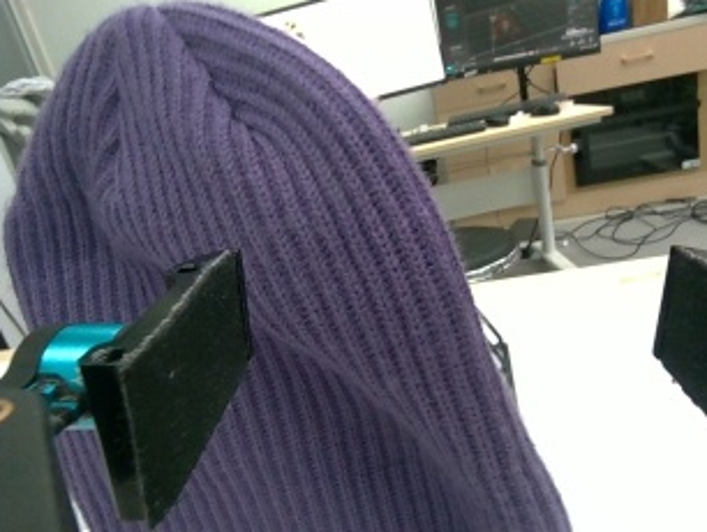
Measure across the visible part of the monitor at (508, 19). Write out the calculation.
Actual span ≈ 52.6 cm
Endpoints: (440, 30), (596, 7)
Span in the image = √((596 − 440)² + (30 − 7)²) = 158 px
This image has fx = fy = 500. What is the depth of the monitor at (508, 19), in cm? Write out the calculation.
Distance from the camera = focal length × actual span / span in the image = 500 × 52.6 / 158 = 166.5 cm
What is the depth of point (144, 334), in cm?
7.0
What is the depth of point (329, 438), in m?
0.176
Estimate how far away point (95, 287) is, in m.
0.180
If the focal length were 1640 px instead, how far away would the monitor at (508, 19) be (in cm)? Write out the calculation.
Distance from the camera = focal length × actual span / span in the image = 1640 × 52.6 / 158 = 546.0 cm
